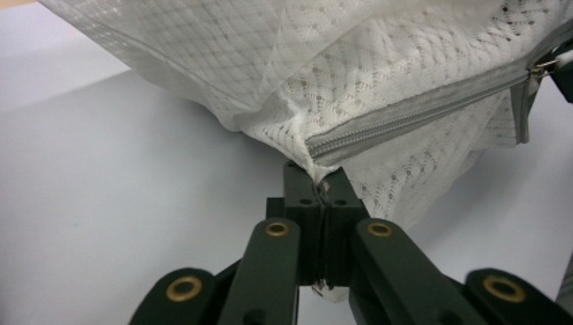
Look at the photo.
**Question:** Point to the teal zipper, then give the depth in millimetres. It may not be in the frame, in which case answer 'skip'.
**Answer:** skip

